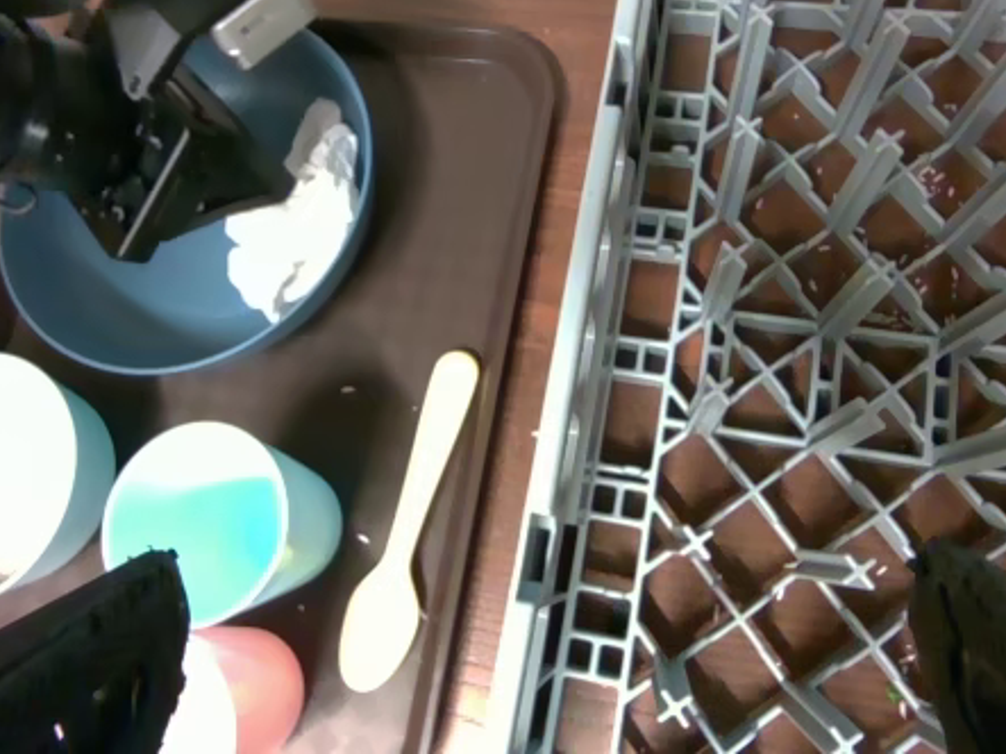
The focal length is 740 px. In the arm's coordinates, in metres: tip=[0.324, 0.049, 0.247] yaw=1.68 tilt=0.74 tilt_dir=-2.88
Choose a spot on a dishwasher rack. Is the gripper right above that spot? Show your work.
Dishwasher rack: pixel (916, 307)
Spot straight below the gripper: (611, 583)
Gap right in the picture ≈ 0.142 m
Gap up in the picture ≈ 0.120 m
Picture right, in the arm's axes = (cos(yaw), sin(yaw)) = (cos(1.68), sin(1.68)) = (-0.109, 0.994)
Picture up, in the arm's axes = (-sin(yaw), cos(yaw)) = (-0.994, -0.109)
Move = gap right * picture right + gap up * picture up = 0.142 * (-0.109, 0.994) + 0.120 * (-0.994, -0.109) = (-0.135, 0.128) m
Goal = tip + move = (0.324, 0.049) + (-0.135, 0.128) = (0.189, 0.177) m
Length of the move = sqrt((-0.135)^2 + 0.128^2) = 0.186 m
Lined up (within 0.02 m)? 0.186 >= 0.02, so no
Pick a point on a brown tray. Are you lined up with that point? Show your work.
Brown tray: pixel (462, 85)
Spot straight below the gripper: (611, 583)
Gap right in the picture ≈ -0.077 m
Gap up in the picture ≈ 0.268 m
Picture right, in the arm's axes = (cos(yaw), sin(yaw)) = (cos(1.68), sin(1.68)) = (-0.109, 0.994)
Picture up, in the arm's axes = (-sin(yaw), cos(yaw)) = (-0.994, -0.109)
Move = gap right * picture right + gap up * picture up = -0.077 * (-0.109, 0.994) + 0.268 * (-0.994, -0.109) = (-0.258, -0.106) m
Goal = tip + move = (0.324, 0.049) + (-0.258, -0.106) = (0.066, -0.057) m
Length of the move = sqrt((-0.258)^2 + (-0.106)^2) = 0.279 m
Lined up (within 0.02 m)? 0.279 >= 0.02, so no
